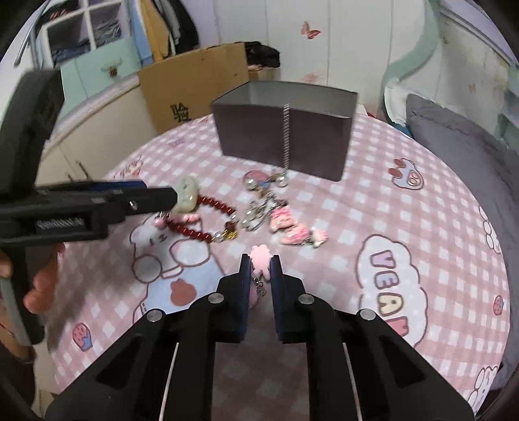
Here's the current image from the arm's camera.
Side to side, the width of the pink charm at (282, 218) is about 1.8 cm.
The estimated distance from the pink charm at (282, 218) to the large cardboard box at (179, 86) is 82.1 cm.
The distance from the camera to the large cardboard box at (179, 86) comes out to 67.7 cm.
